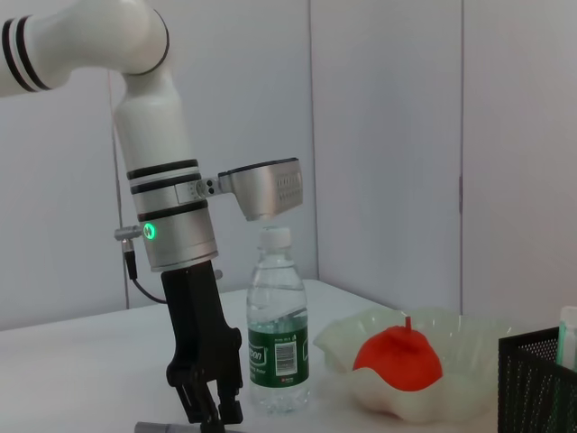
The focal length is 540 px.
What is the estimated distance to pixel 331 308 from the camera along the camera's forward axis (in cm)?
88.4

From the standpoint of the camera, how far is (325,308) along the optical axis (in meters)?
0.880

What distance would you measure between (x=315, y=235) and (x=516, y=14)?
1.924ft

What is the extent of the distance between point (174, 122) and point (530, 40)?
1.309ft

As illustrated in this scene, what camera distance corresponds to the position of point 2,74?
0.425 metres

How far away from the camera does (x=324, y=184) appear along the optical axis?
1.045 meters

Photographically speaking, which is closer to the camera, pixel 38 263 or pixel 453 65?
pixel 453 65

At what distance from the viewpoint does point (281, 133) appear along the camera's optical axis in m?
1.038

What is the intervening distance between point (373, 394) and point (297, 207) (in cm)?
60.1

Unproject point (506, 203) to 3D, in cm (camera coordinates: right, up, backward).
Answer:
(24.9, 1.7, -64.7)

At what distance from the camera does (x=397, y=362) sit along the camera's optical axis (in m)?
0.522

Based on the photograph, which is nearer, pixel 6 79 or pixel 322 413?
pixel 6 79

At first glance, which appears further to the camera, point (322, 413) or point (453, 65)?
point (453, 65)

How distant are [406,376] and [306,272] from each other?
59.0 cm

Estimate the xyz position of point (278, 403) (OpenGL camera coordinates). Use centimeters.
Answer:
(-1.6, -18.0, -53.2)

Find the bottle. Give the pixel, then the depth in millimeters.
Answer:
(276, 326), 521 millimeters

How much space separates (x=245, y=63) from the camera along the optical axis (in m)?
0.991

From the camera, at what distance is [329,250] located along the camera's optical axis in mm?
1051
